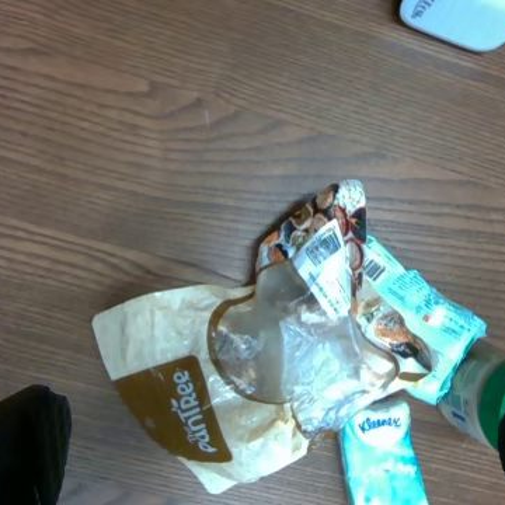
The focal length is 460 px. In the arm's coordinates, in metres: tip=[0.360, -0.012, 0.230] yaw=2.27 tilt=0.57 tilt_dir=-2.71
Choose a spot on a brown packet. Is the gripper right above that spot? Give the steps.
Brown packet: at (246, 366)
Where the gripper would land: (228, 334)
Error right in the picture: about 0.010 m
Error up in the picture: about -0.019 m
Picture right, in the arm's axes = (cos(yaw), sin(yaw)) = (cos(2.27), sin(2.27)) = (-0.644, 0.765)
Picture up, in the arm's axes = (-sin(yaw), cos(yaw)) = (-0.765, -0.644)
Move = error right * picture right + error up * picture up = 0.010 * (-0.644, 0.765) + (-0.019) * (-0.765, -0.644) = (0.008, 0.020) m
Goal = tip + move = (0.360, -0.012) + (0.008, 0.020) = (0.368, 0.008) m
Distance to move = sqrt(0.008^2 + 0.020^2) = 0.022 m
Lined up (within 0.02 m)? 0.022 >= 0.02, so no
